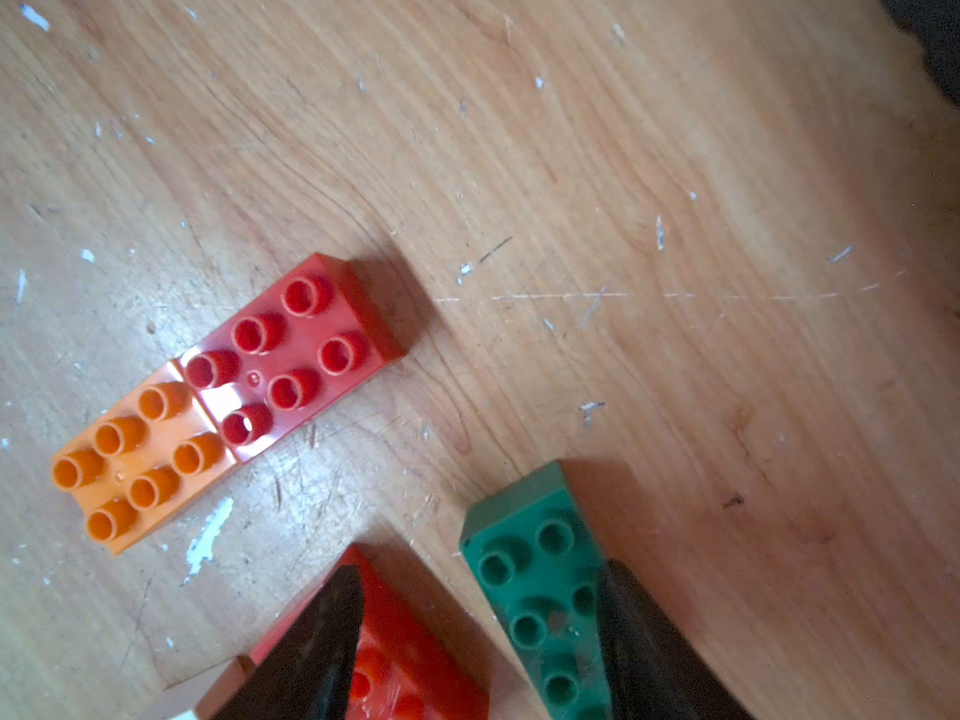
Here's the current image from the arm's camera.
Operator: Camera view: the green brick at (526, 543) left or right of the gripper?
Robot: right
